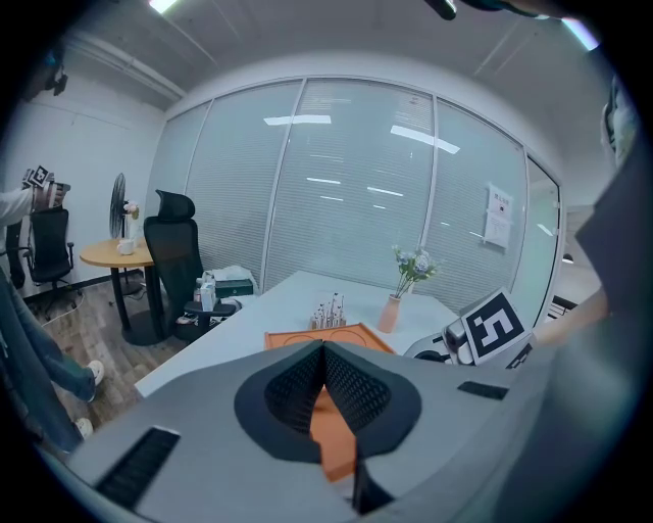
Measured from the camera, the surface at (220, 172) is 44 inches away.
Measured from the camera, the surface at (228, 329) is 14 inches away.
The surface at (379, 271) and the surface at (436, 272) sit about 24 inches from each other.
